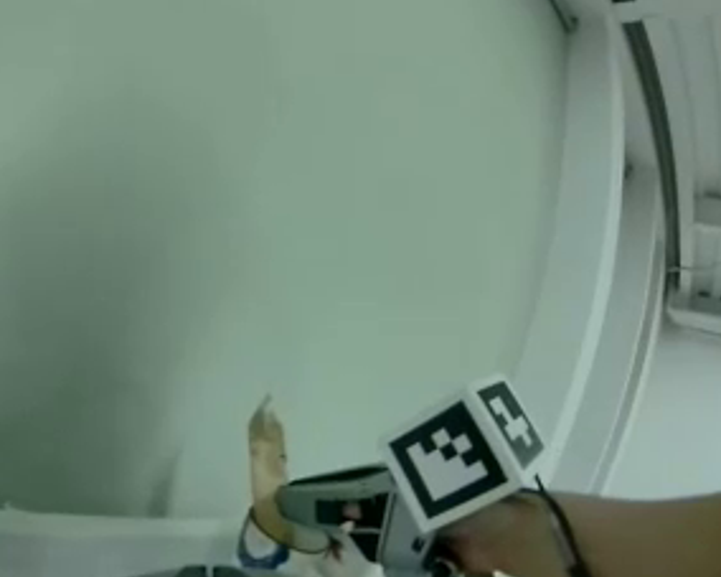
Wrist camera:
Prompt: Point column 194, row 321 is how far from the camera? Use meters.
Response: Somewhere near 0.416 meters.

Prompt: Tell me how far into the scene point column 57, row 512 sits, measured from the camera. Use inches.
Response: Depth: 11.0 inches.

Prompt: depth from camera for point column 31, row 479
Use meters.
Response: The camera is 0.263 meters from point column 31, row 479.

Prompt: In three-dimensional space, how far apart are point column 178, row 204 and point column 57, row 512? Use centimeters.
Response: That's roughly 38.4 centimeters.

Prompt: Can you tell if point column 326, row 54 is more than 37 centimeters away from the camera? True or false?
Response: True

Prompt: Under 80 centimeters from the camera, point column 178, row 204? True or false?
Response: True

